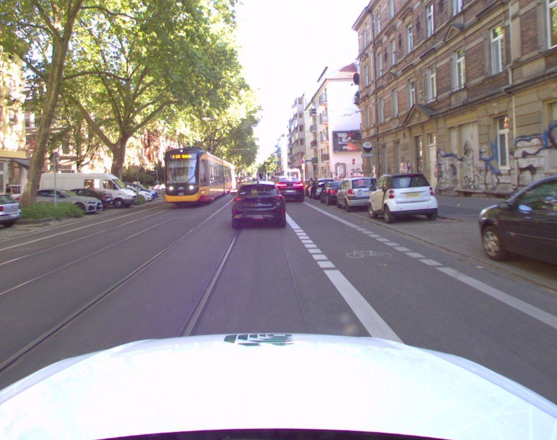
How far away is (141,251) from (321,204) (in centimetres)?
1609

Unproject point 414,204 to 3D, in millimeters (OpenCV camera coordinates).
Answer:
(4110, -510, 13010)

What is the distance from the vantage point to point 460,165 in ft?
71.0

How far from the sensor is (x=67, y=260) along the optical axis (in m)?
8.37

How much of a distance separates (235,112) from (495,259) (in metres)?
50.6

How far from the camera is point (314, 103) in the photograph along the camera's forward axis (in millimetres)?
69394

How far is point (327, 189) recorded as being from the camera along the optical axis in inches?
919

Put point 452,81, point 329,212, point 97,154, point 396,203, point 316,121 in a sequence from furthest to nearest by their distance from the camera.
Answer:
point 316,121
point 97,154
point 452,81
point 329,212
point 396,203

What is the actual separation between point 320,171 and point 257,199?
56.2 meters

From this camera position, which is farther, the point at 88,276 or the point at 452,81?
the point at 452,81

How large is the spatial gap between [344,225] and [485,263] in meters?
6.13

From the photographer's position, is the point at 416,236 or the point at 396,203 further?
the point at 396,203

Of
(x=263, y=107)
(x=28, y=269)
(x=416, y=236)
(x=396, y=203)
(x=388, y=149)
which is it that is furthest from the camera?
(x=263, y=107)

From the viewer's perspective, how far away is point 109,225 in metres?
15.1

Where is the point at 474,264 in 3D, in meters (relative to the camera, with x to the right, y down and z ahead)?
(3.29, 0.70, 7.39)

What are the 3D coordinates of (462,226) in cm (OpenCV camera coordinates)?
(475, 11, 1124)

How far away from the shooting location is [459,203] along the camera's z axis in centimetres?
1718

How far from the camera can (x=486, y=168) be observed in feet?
62.8

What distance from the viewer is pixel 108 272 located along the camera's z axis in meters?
7.15

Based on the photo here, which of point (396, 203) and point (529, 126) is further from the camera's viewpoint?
point (529, 126)

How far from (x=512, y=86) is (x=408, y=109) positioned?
11693 millimetres

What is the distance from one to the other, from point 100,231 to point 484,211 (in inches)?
437

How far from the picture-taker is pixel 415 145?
1080 inches
